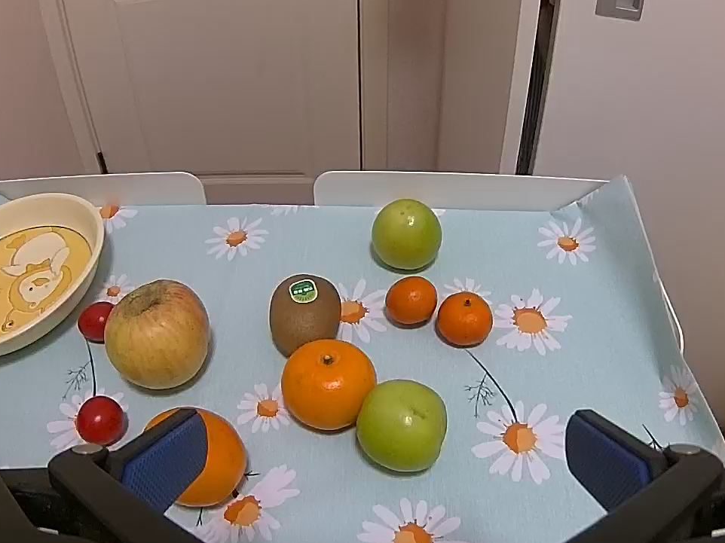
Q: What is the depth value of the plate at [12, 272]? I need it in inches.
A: Approximately 17.1 in.
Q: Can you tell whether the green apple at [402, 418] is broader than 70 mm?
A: No.
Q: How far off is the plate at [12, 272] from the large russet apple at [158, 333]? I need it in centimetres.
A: Somewhere around 23.5 cm.
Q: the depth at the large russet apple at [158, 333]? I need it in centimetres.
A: It's 32.3 cm away.
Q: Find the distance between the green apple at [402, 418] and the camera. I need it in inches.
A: Depth: 11.7 in.
